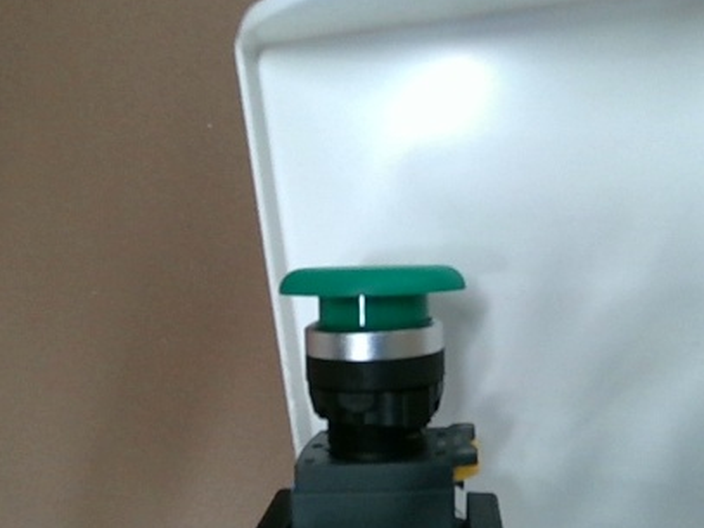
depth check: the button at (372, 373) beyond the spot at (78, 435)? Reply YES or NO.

NO.

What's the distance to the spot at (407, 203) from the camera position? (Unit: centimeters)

17.7 cm.

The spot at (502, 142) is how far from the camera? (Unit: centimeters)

16.8 cm.

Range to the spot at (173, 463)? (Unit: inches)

11.7 in.

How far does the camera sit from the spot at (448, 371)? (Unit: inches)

7.2 in.

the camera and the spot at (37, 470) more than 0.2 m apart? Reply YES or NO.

YES.

